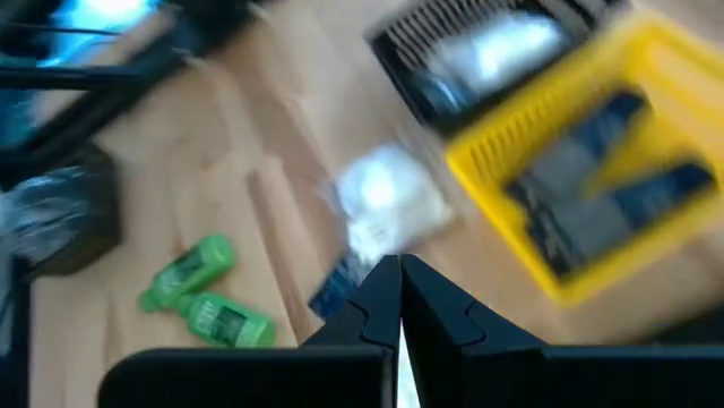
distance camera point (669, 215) Maybe 207 mm.
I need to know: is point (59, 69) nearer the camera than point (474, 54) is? No
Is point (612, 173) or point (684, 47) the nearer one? point (684, 47)
